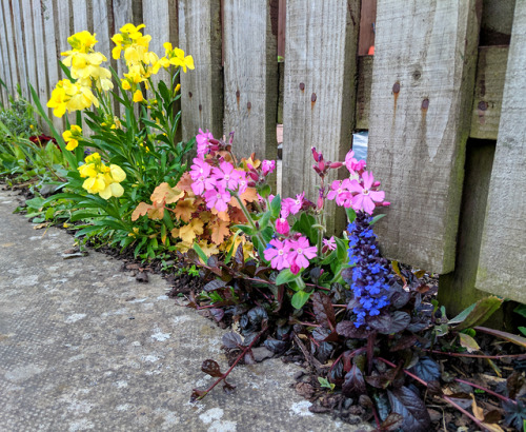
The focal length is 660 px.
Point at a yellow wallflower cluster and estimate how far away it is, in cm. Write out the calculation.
Pixel: (81, 75)
Edge pixels: (61, 116), (94, 34)
Apparent size = √((94 − 61)² + (116 − 34)²) = 88 px
True size ≈ 12.4 cm
Distance from the camera = focal length × true size ÷ apparent size = 660 × 12.4 ÷ 88 = 93.0 cm
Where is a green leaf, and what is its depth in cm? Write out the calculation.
Pixel: (477, 313)
Edge pixels: (453, 328), (501, 299)
Apparent size = √((501 − 453)² + (328 − 299)²) = 56 px
True size ≈ 5.8 cm
Distance from the camera = focal length × true size ÷ apparent size = 660 × 5.8 ÷ 56 = 68.4 cm
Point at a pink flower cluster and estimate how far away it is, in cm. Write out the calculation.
Pixel: (357, 188)
Edge pixels: (345, 157), (372, 211)
Apparent size = √((372 − 345)² + (211 − 157)²) = 60 px
True size ≈ 6.4 cm
Distance from the camera = focal length × true size ÷ apparent size = 660 × 6.4 ÷ 60 = 70.4 cm
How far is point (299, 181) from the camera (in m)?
0.92
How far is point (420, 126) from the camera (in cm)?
75.6
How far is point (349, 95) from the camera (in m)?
0.84
